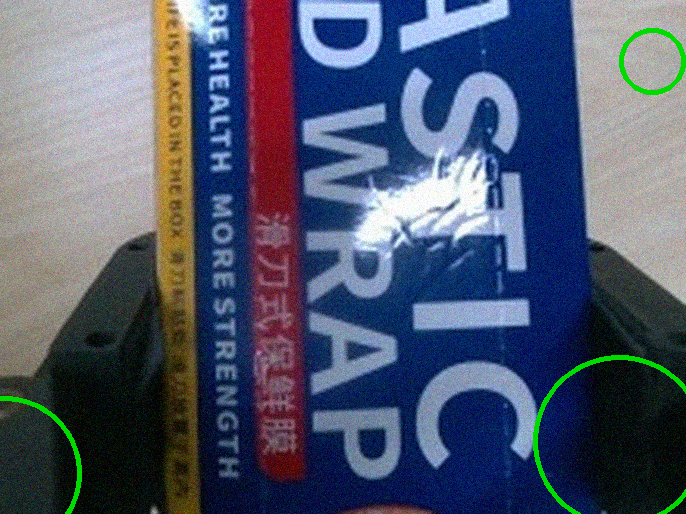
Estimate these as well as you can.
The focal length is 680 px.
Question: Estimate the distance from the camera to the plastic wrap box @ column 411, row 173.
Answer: 88 mm

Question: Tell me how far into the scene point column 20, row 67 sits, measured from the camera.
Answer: 229 mm

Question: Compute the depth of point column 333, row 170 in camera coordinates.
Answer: 87 mm

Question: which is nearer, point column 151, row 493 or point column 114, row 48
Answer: Point column 151, row 493

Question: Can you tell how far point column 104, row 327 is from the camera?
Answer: 75 mm

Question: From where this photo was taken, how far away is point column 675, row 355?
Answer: 77 mm

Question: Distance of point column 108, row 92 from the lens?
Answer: 237 mm

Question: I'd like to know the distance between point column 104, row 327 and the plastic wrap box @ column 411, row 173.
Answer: 42 mm

